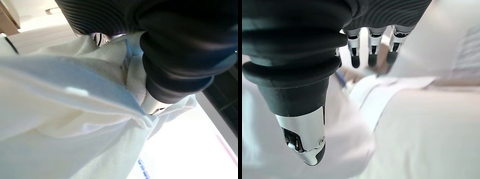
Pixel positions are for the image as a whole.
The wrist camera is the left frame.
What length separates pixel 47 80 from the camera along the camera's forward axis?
0.296ft

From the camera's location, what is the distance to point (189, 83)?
70 mm

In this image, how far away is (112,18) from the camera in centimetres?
8.9

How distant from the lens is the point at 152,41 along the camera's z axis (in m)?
0.06

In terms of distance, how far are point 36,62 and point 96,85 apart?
52mm

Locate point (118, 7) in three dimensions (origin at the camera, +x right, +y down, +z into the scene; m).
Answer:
(-0.002, -0.060, 0.079)

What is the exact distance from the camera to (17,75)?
0.09 metres

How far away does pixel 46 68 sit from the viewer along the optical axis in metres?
0.09

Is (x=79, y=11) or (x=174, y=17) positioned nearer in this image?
(x=174, y=17)

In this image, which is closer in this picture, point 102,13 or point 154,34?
point 154,34

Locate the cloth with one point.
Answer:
(56,123)

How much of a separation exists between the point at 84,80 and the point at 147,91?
5.0cm

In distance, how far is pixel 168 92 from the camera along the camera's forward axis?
3.09 inches

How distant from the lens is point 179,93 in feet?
0.24

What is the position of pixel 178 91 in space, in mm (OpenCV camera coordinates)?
(35, -3, 72)

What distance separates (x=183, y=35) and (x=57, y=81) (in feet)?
0.29

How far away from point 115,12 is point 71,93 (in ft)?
0.22

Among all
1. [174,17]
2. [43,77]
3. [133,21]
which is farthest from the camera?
[43,77]
